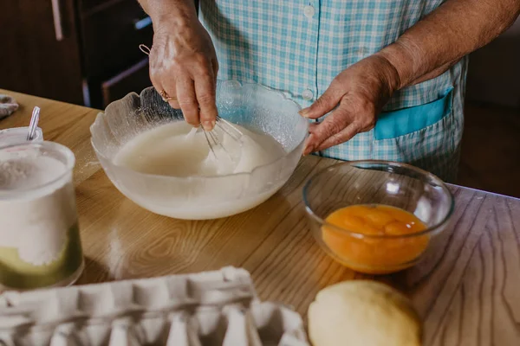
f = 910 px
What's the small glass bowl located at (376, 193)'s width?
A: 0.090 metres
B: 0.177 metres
B: 0.177 metres
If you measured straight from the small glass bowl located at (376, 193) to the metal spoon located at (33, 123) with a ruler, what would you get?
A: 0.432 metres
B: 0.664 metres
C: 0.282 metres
A: 0.432 metres
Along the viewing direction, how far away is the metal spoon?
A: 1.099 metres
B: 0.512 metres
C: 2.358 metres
A: 1.099 metres
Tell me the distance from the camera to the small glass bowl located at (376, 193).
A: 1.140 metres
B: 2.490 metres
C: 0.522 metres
A: 1.140 metres
